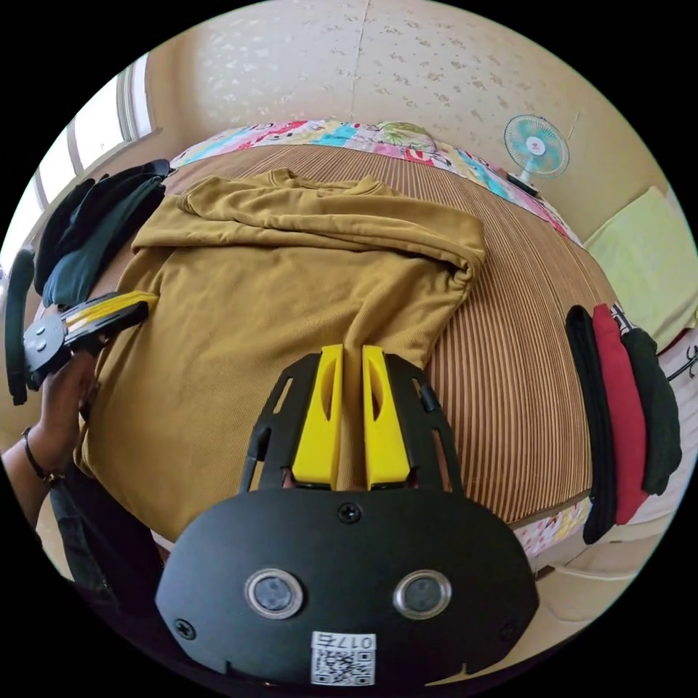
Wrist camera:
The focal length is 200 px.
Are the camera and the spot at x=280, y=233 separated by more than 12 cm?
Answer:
Yep.
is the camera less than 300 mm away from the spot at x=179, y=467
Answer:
Yep.
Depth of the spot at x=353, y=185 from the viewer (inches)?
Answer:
Approx. 14 in.
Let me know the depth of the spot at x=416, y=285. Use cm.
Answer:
Approx. 23 cm.
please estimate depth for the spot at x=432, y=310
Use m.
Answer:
Approx. 0.22 m.
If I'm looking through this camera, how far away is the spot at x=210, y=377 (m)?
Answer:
Approx. 0.18 m.
